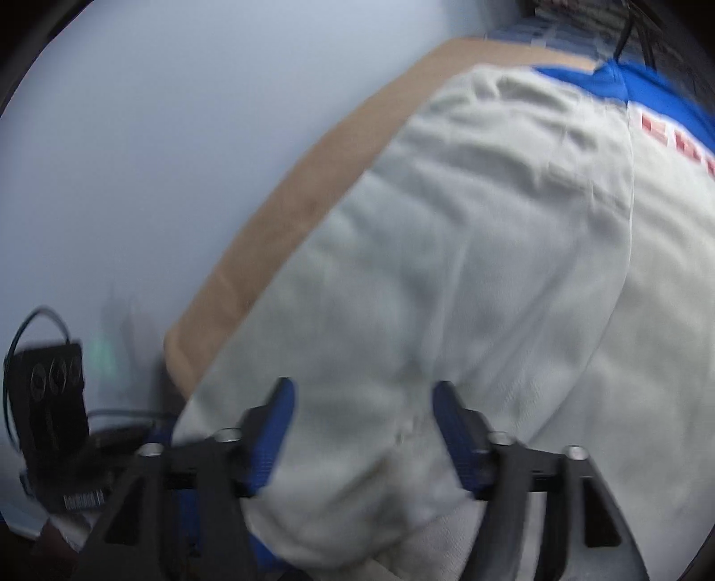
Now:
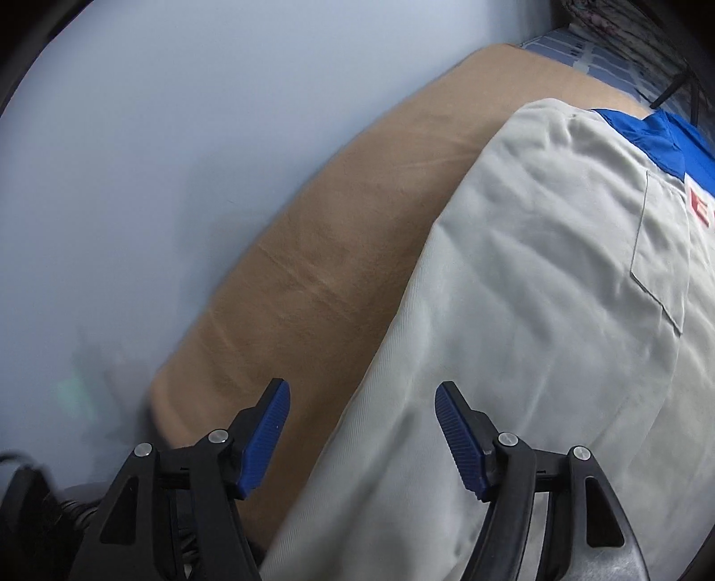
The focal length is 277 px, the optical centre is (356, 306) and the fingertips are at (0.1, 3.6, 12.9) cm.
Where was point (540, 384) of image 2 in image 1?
[460, 256]
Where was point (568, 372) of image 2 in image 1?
[492, 248]
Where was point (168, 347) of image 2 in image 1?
[182, 307]
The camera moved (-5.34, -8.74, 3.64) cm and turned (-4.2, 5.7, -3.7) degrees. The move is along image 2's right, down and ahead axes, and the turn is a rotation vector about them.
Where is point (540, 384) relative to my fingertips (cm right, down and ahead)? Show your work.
In image 1: (460, 256)
Lens distortion: too large to triangulate
Estimated depth: about 14.2 cm
Right of the camera: about 11.7 cm
Down from the camera: about 5.0 cm
From the fingertips = (right, down, depth) - fingertips = (11.7, 5.0, 14.2) - (0.1, 3.6, 12.9) = (11.6, 1.4, 1.3) cm
Between the fingers? no
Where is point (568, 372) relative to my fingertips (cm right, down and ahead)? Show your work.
In image 1: (492, 248)
Lens distortion: too large to triangulate
Estimated depth: about 13.8 cm
Right of the camera: about 13.9 cm
Down from the camera: about 4.3 cm
From the fingertips = (right, down, depth) - fingertips = (13.9, 4.3, 13.8) - (0.1, 3.6, 12.9) = (13.8, 0.7, 0.9) cm
Between the fingers? no
